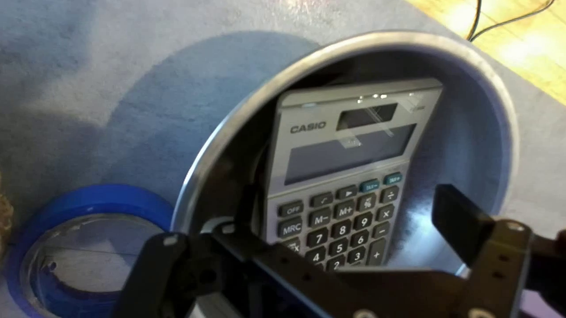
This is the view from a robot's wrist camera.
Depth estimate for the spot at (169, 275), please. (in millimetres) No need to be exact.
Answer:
Roughly 92 mm
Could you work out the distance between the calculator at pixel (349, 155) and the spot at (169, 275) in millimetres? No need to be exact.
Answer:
Roughly 100 mm
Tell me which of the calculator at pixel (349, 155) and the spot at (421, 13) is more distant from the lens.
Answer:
The spot at (421, 13)
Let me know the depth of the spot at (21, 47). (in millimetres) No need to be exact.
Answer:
Roughly 151 mm
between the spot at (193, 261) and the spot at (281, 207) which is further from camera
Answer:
The spot at (281, 207)
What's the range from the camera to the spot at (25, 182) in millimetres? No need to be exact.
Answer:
Roughly 174 mm
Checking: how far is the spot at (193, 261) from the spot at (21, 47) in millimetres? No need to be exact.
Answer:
Roughly 133 mm
